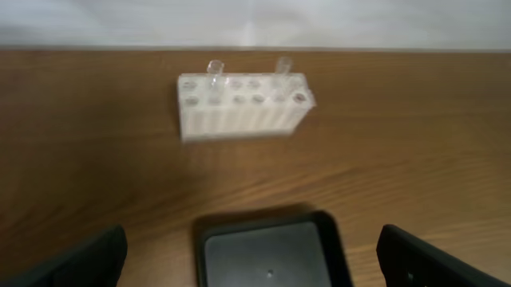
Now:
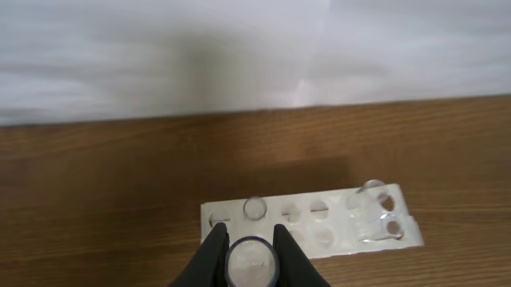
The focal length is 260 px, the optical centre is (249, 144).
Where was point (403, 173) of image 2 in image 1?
[317, 91]
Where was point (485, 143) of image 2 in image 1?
[368, 76]
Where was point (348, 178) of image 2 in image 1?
hidden
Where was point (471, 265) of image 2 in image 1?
[354, 143]
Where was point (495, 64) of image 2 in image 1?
[372, 22]
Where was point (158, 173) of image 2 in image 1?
[141, 84]
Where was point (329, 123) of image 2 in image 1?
[268, 58]
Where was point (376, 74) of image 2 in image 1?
[299, 22]
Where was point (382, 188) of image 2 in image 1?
[298, 77]
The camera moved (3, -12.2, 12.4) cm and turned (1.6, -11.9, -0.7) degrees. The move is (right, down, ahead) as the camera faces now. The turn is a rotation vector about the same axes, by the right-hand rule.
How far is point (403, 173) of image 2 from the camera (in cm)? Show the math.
In image 1: (317, 91)
Lens distortion: small
Without the rotation = (317, 91) rotated by (-1.6, 11.9, 0.7) degrees = (379, 96)
Shift in y = 96 - 173 = -77 px
Pixels from centre = 96 - 144 = -48 px
Depth = (focal length · move down - pixels from centre · move ahead) / shift = (260 · (-12.2) - (-48) · 12.4) / (-77) = (-3172 - (-595.2)) / (-77) = -2576.8 / (-77) = 33.5 cm
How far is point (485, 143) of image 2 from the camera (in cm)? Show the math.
In image 1: (368, 76)
Lens distortion: small
Without the rotation = (368, 76) rotated by (-1.6, 11.9, 0.7) degrees = (441, 77)
Shift in y = 77 - 143 = -66 px
Pixels from centre = 77 - 144 = -67 px
Depth = (focal length · move down - pixels from centre · move ahead) / shift = (260 · (-12.2) - (-67) · 12.4) / (-66) = (-3172 - (-830.8)) / (-66) = -2341.2 / (-66) = 35.5 cm
